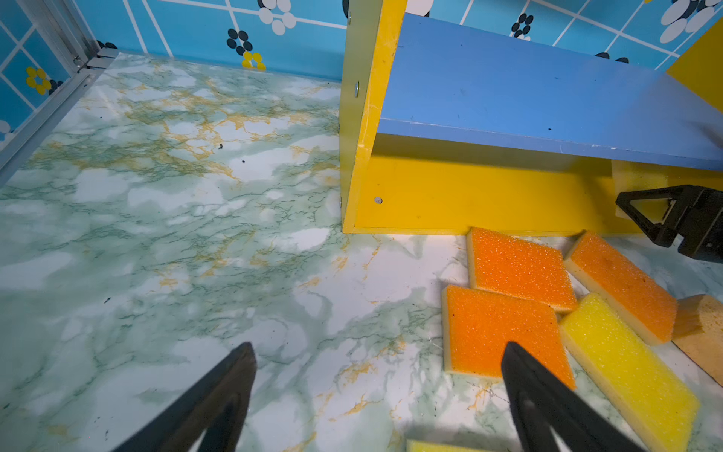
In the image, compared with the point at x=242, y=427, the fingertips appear higher.
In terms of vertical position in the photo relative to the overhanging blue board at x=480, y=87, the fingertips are further down.
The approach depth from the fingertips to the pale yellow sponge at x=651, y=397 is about 2.9in.
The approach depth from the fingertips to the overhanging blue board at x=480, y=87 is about 7.7in.
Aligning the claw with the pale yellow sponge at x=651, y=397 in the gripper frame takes 10.2in right and 6.4in down.
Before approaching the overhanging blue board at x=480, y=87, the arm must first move 3.9in right and 3.1in up.
